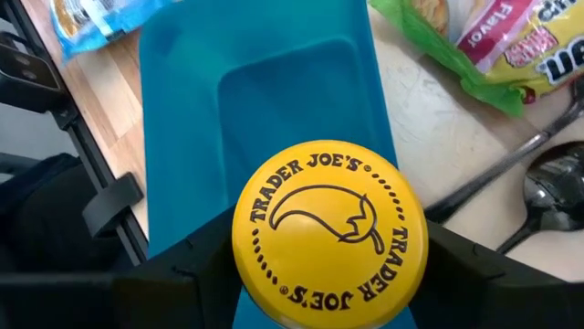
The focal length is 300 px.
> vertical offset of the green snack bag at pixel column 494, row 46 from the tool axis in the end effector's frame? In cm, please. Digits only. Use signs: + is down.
-6.0
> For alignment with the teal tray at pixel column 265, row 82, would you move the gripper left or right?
left
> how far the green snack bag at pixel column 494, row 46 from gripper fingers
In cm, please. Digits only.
12.4
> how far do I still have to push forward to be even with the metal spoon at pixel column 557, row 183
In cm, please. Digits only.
4.7
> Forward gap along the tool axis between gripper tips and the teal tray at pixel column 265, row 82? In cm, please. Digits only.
12.5
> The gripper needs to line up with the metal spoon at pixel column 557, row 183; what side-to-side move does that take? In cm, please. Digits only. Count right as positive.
12.9
